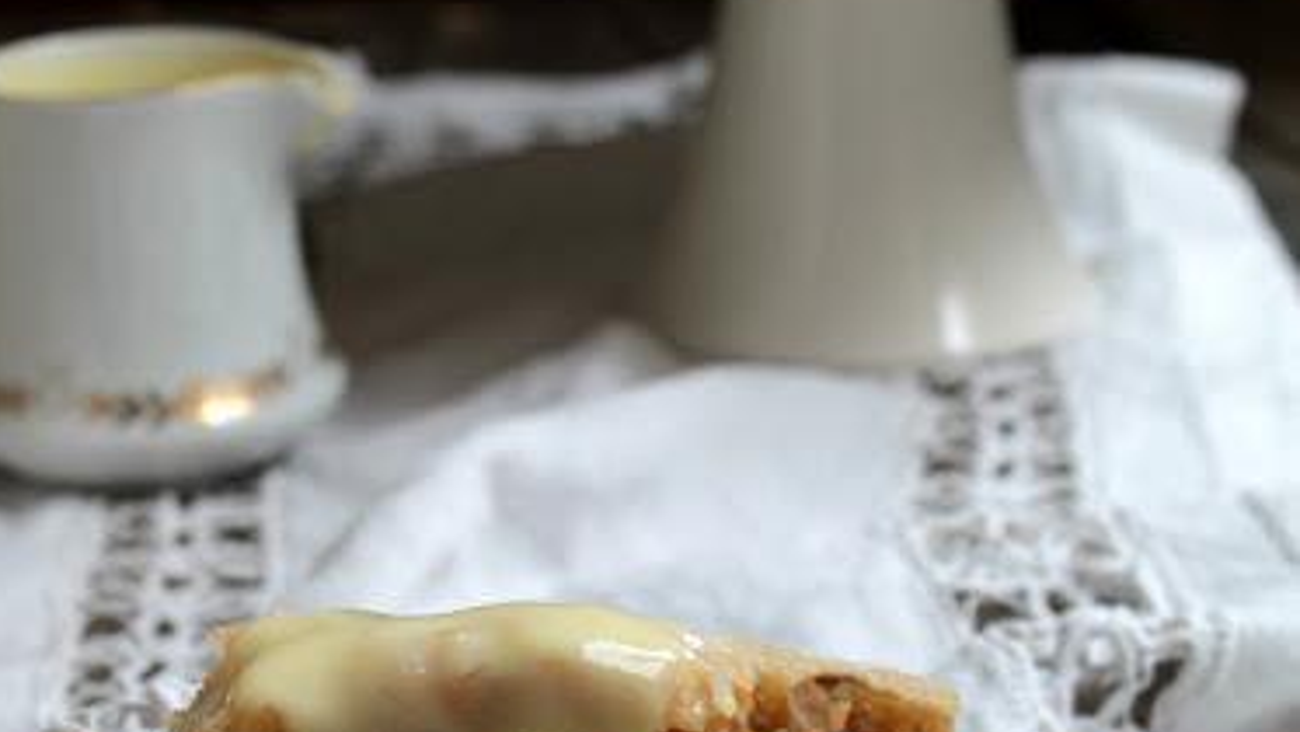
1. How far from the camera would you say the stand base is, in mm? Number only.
1013
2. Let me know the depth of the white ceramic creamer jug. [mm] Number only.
938
